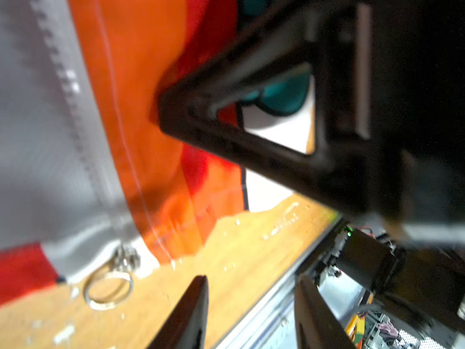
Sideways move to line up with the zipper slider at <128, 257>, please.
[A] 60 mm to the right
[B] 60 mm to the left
B
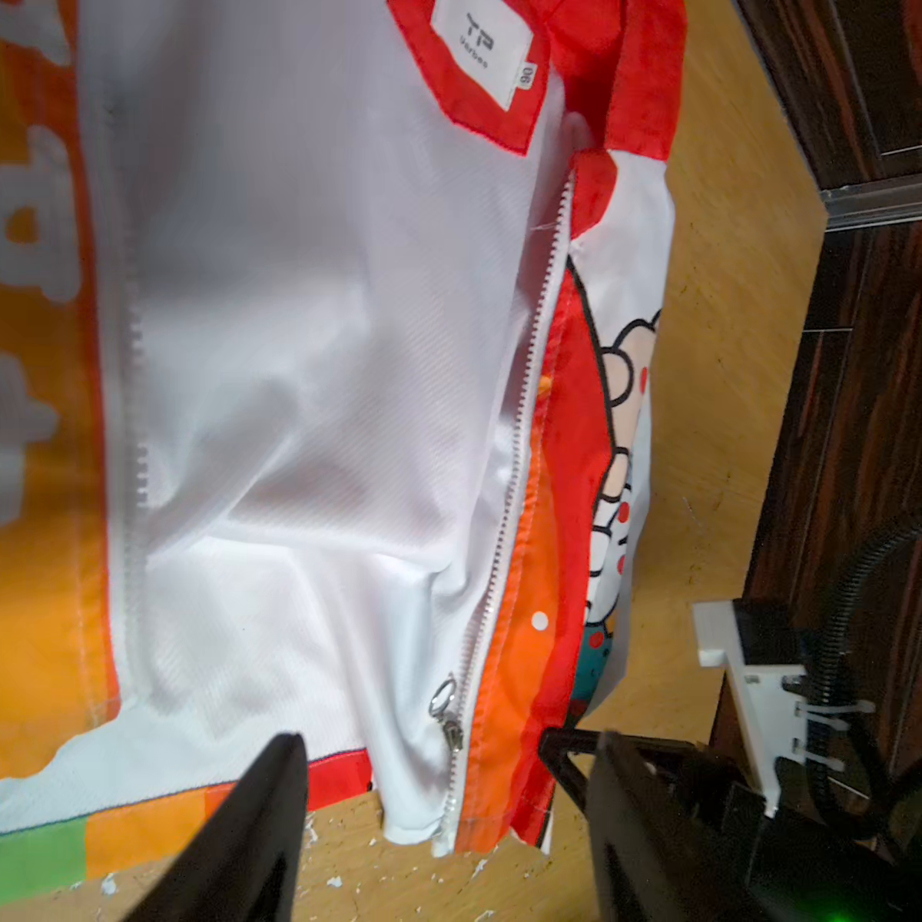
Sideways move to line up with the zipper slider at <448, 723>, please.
5 mm to the right.
